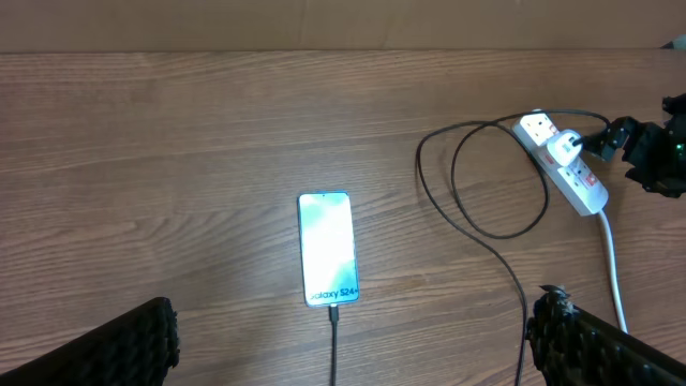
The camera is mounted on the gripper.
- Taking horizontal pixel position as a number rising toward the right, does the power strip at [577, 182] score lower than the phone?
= no
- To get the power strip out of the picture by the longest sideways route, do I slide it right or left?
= left
